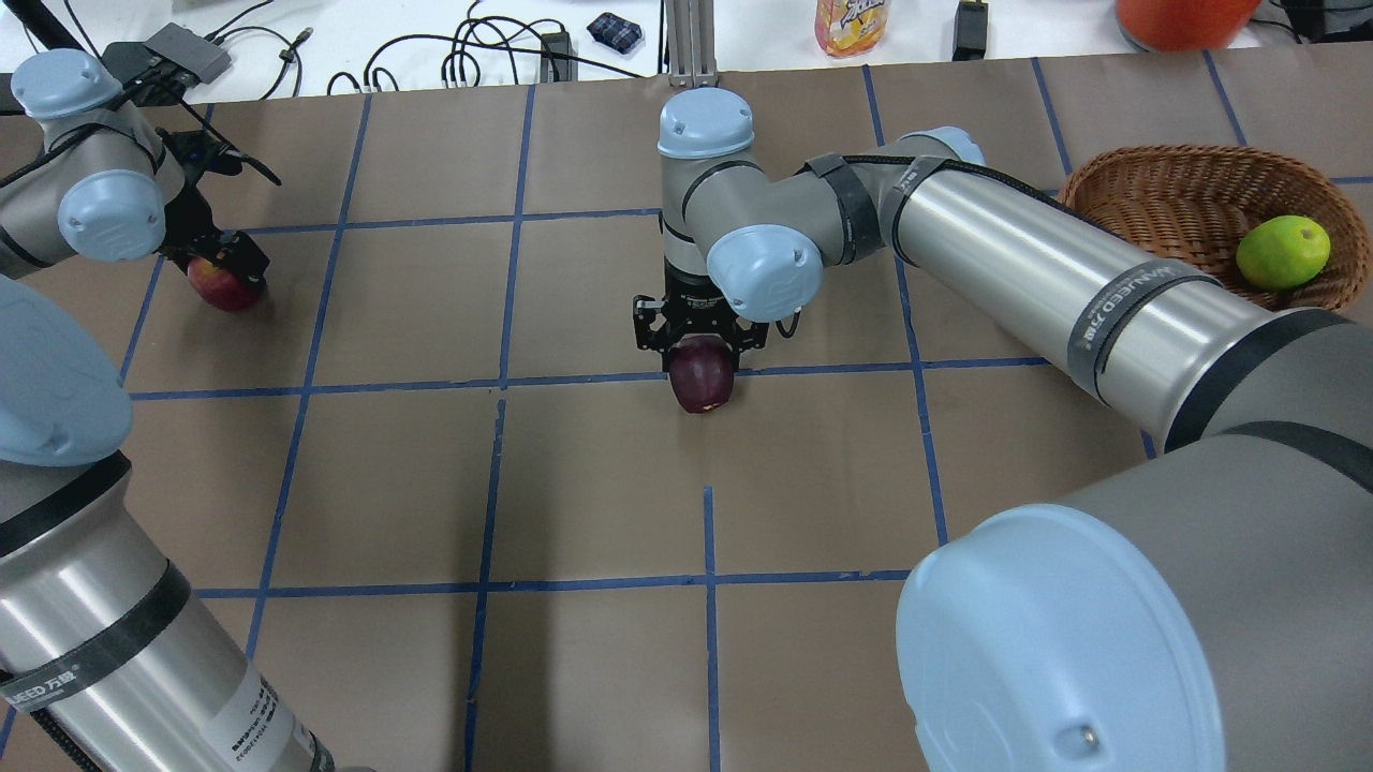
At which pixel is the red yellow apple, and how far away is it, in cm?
(229, 288), 91.5 cm
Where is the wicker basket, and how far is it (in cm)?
(1219, 191), 91.7 cm
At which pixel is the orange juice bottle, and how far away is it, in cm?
(842, 27), 115.3 cm
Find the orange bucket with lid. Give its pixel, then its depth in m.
(1170, 26), 1.101 m
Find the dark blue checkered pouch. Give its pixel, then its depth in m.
(609, 30), 1.218 m
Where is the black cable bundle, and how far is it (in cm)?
(474, 28), 120.1 cm
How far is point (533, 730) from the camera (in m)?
0.74
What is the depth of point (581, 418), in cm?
87.0
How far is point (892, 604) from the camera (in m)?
0.77
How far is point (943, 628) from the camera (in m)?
0.26
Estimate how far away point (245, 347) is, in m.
0.94
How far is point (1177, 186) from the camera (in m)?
0.92
